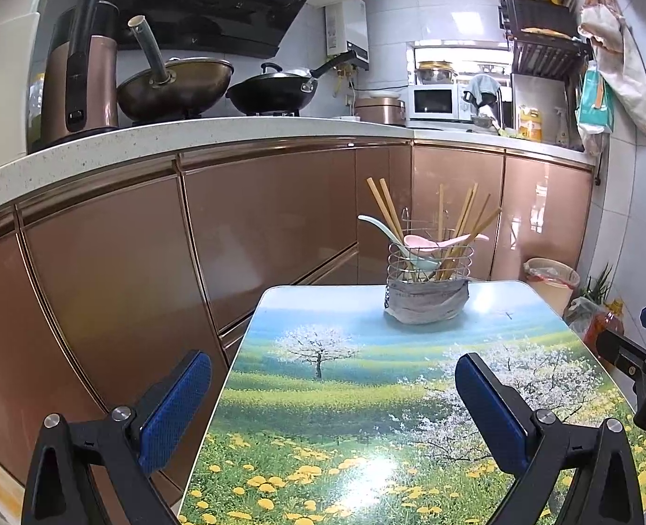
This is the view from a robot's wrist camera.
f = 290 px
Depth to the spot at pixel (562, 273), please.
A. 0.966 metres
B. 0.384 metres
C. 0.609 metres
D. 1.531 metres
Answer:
A
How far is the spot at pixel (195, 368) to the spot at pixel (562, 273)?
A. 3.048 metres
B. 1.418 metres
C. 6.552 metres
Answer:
B
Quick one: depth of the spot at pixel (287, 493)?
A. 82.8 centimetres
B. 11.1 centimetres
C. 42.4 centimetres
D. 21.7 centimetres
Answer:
D
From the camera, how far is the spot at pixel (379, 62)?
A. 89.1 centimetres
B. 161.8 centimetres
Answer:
B
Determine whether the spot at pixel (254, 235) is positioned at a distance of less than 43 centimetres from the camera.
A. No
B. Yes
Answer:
A
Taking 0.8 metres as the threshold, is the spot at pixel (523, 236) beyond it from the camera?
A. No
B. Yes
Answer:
B
